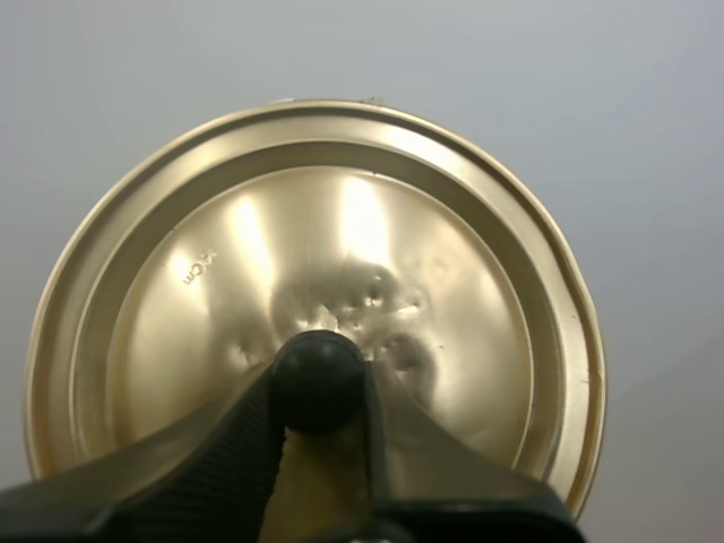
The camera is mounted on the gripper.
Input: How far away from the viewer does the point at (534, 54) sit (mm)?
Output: about 380 millimeters
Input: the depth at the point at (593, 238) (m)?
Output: about 0.397 meters
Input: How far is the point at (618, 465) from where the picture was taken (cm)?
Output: about 47.7 centimeters
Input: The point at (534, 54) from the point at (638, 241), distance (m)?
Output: about 0.193 meters
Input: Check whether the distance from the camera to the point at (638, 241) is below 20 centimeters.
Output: no
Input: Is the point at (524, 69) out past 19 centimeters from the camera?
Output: yes
